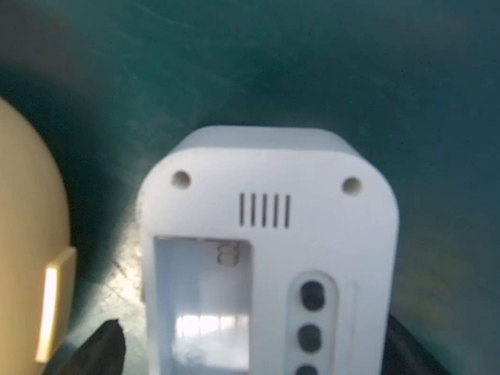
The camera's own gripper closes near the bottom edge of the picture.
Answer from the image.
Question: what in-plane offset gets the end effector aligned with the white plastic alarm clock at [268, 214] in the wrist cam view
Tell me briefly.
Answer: About 0.2in right and 2.0in up.

